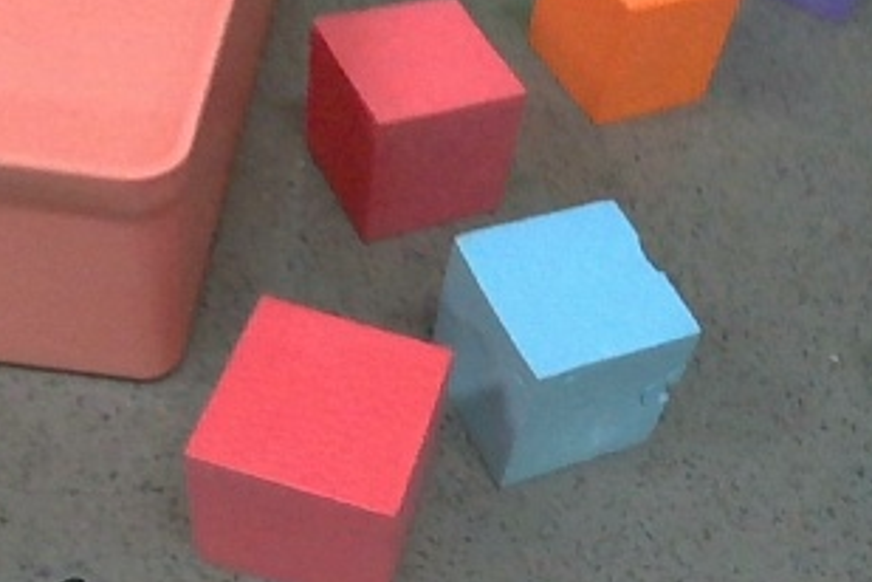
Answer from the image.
- If you walked around to the far side and faced the camera, would the block near [568, 334] be on your left or right relative to the red foam cube near [311, 442]?
- left
- Which side of the red foam cube near [311, 442] would I tap, right or left as seen in the image, to move it closer to the block near [568, 334]?
- left
